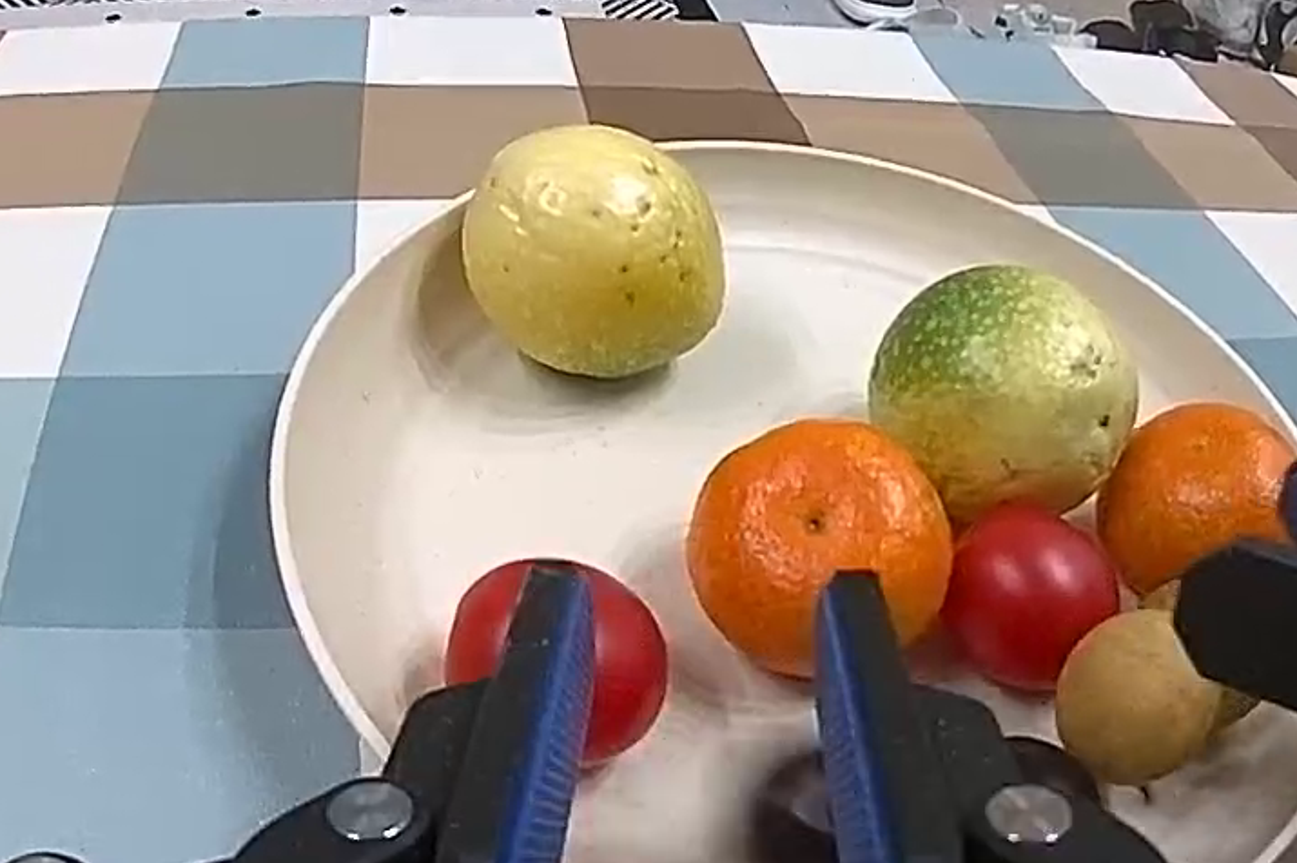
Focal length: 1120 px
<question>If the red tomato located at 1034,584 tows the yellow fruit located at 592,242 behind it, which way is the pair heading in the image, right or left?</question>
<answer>right</answer>
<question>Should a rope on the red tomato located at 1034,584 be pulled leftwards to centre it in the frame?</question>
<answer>yes</answer>
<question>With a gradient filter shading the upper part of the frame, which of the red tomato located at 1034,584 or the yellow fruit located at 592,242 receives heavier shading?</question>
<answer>the yellow fruit</answer>
